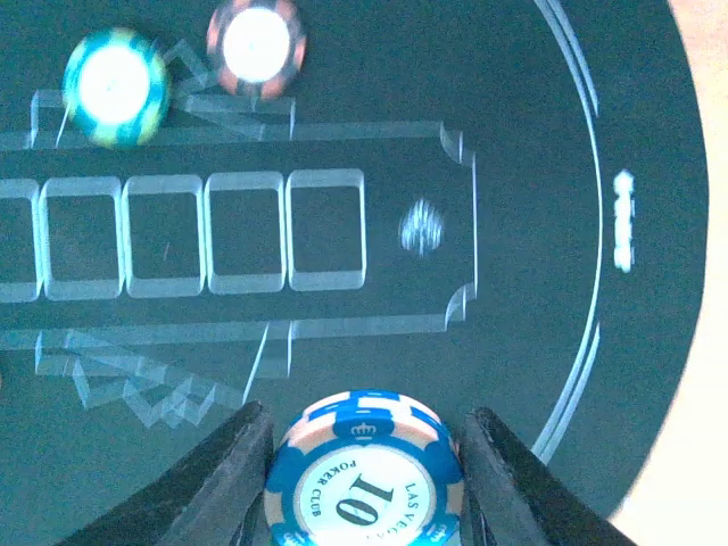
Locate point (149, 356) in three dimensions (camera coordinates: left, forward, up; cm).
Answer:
(9.5, 19.6, -3.7)

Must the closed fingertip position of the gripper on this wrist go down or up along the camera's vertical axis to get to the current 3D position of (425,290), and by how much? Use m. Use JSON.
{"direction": "up", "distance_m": 0.026}

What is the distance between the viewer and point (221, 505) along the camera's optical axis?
6.1 cm

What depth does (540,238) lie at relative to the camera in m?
0.20

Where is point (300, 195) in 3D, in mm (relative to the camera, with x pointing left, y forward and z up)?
(28, 195, 34)

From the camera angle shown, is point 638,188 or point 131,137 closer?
point 131,137

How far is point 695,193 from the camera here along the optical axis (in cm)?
20.2

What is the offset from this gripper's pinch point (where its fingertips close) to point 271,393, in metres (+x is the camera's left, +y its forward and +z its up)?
(0.043, 0.103, -0.020)

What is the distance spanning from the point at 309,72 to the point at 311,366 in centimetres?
12.9

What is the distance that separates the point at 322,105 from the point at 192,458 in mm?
164

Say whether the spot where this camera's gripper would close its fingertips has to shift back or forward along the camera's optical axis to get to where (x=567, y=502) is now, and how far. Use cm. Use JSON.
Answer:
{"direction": "back", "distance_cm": 3.8}

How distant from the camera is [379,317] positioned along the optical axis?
19.9cm

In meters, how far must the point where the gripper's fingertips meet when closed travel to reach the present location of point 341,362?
0.10

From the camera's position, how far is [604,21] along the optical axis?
0.20m

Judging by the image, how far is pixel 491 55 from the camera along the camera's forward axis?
19.5 cm

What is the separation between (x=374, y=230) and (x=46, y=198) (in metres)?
0.14

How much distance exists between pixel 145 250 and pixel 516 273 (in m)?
0.17

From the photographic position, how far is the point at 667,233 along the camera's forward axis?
0.20m

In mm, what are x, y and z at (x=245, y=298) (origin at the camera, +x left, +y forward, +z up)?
(53, 196, -12)

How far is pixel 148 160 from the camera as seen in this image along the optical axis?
0.628 ft

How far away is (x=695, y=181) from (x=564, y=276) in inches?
2.95

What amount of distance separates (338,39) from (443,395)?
6.45 inches

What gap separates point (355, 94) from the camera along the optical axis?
194 millimetres
